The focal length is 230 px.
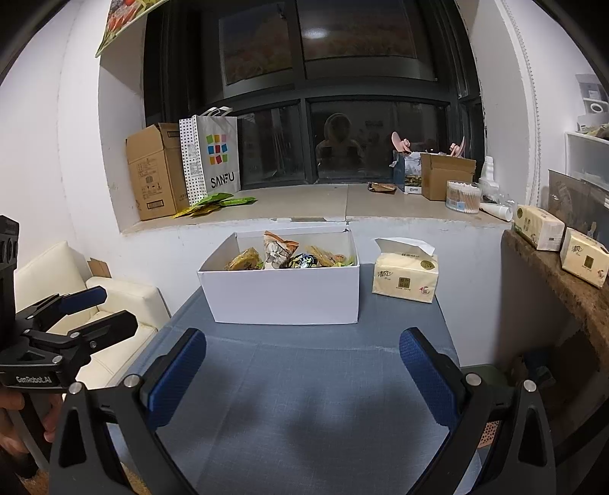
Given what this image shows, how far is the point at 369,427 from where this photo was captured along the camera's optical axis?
23.5cm

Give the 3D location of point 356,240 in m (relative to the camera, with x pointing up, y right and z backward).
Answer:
(0.060, 0.144, -0.591)

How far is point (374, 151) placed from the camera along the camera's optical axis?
3.151 feet

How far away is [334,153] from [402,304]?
0.831m

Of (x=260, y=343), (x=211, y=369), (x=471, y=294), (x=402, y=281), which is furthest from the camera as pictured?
(x=471, y=294)

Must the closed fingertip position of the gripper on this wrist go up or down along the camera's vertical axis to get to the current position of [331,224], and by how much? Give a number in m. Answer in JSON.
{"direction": "up", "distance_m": 0.135}

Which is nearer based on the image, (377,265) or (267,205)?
(377,265)

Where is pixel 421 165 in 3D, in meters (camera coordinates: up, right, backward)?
(0.350, 0.432, -0.703)

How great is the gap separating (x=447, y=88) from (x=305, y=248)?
39.94 inches

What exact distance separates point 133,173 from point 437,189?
1196 millimetres

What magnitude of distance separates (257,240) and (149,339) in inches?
26.57

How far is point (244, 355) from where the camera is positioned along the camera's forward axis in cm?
37.2

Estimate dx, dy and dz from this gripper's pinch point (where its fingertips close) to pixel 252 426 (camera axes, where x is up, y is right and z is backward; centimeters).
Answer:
(-18.0, -6.5, -12.3)

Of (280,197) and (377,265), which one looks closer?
(377,265)

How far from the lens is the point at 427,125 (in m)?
0.836

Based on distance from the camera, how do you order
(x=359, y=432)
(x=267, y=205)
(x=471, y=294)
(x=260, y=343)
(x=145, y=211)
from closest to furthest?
1. (x=359, y=432)
2. (x=260, y=343)
3. (x=471, y=294)
4. (x=267, y=205)
5. (x=145, y=211)

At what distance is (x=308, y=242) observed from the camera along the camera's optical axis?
1.863 ft

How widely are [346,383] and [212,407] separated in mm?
201

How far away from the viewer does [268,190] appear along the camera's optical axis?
102.9 cm

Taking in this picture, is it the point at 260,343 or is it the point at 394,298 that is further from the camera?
the point at 394,298

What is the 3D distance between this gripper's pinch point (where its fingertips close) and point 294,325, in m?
0.311

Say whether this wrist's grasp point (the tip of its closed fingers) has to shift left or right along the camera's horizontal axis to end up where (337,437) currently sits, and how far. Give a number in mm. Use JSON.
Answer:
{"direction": "right", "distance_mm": 46}

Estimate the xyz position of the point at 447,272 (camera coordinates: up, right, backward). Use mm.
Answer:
(-26, 416, -566)

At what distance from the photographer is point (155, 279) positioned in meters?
0.848

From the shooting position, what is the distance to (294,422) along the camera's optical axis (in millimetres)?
256

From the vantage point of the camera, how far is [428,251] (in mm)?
389

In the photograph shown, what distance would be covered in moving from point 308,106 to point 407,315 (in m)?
0.982
